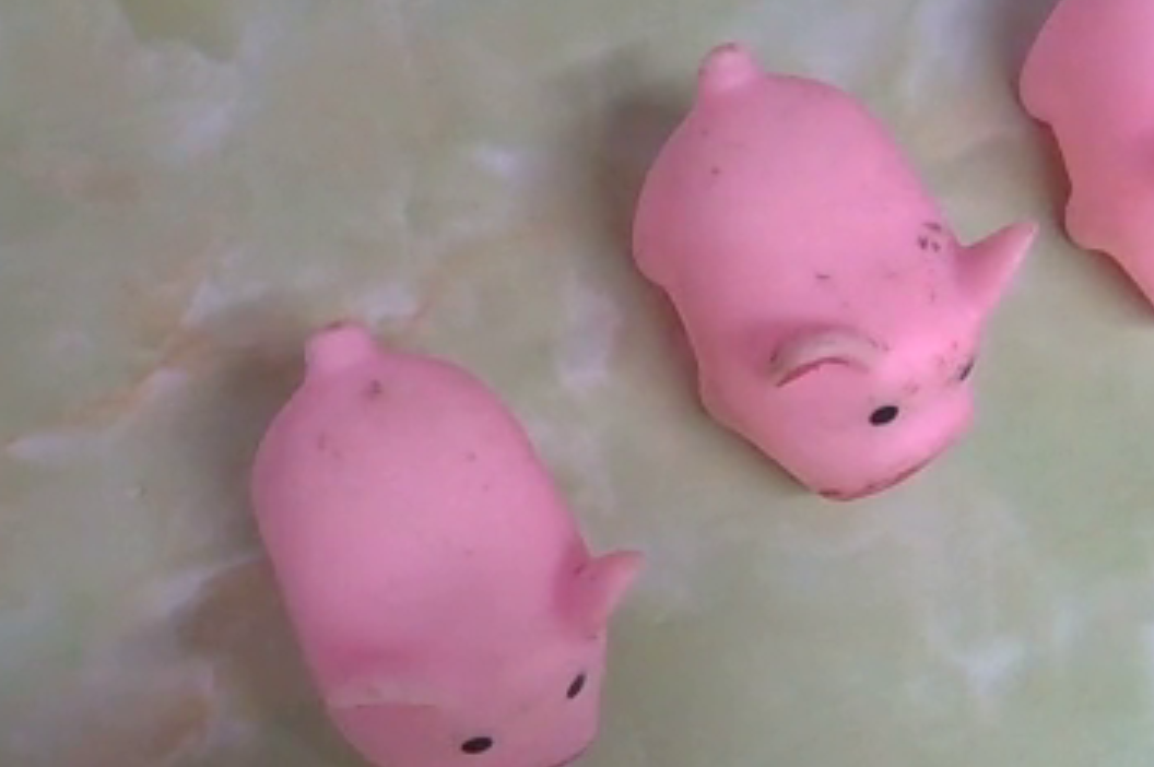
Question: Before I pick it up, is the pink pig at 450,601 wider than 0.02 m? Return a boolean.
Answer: True

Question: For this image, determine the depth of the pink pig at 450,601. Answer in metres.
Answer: Maybe 0.120 m.

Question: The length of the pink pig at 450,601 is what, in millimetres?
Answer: That's around 45 mm.

